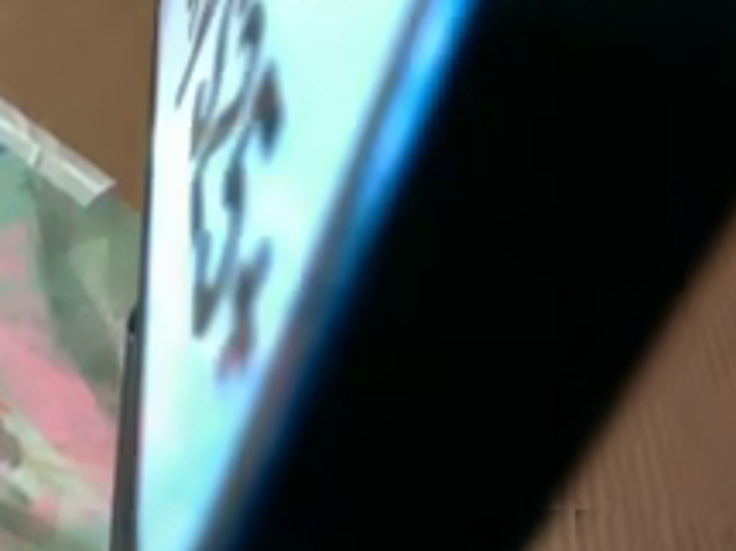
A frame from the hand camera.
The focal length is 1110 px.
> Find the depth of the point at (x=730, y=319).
47 cm
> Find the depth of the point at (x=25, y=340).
99 cm
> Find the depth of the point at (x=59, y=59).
80 cm
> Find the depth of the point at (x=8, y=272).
94 cm
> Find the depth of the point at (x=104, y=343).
99 cm
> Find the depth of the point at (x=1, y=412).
105 cm
